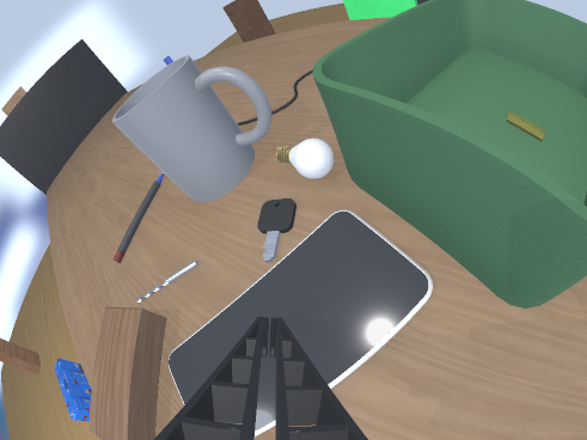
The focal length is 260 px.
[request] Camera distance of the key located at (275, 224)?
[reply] roughly 156 millimeters
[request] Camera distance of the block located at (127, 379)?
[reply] roughly 107 millimeters
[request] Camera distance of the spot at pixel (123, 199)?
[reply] roughly 274 millimeters
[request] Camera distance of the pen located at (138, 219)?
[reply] roughly 222 millimeters
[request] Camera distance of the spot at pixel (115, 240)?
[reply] roughly 232 millimeters
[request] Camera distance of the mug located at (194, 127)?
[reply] roughly 149 millimeters
